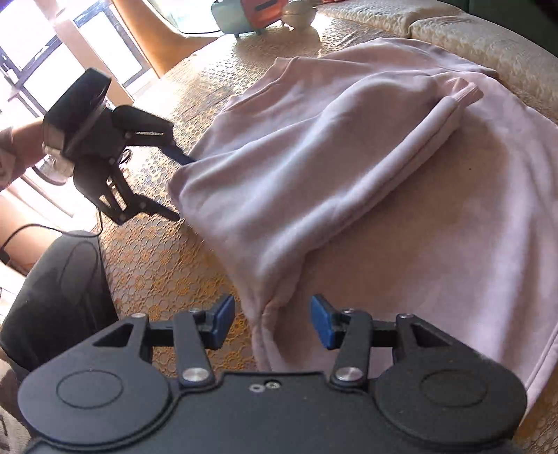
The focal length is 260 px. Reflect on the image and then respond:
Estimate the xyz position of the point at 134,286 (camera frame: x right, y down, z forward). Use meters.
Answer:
(-0.167, 0.055, 0.275)

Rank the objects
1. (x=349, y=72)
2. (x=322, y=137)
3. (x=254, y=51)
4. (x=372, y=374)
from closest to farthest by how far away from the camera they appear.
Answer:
(x=372, y=374), (x=322, y=137), (x=349, y=72), (x=254, y=51)

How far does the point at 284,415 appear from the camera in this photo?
4.5 cm

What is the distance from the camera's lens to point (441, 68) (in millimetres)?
274

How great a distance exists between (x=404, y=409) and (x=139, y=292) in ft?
0.956

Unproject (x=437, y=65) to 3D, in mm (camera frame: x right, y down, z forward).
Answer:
(261, -278, 281)

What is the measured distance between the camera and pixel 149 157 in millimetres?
397

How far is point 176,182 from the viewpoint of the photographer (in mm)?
283

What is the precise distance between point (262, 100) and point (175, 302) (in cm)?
29.2

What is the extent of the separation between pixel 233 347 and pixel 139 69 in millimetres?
2830

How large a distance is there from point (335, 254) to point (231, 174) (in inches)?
4.88

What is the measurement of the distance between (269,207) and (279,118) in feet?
0.604

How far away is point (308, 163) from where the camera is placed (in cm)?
21.4

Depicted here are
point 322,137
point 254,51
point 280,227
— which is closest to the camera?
point 280,227

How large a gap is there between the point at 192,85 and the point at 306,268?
519mm

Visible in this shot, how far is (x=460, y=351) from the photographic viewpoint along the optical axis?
0.058m

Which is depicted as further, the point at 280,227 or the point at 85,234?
the point at 85,234

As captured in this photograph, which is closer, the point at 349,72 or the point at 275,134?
the point at 275,134

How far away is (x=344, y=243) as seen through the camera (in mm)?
214

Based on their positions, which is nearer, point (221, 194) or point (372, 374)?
point (372, 374)

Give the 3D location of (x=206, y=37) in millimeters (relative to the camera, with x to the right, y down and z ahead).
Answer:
(-267, -808, 778)

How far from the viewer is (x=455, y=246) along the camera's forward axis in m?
0.177

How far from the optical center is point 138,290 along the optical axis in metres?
0.269
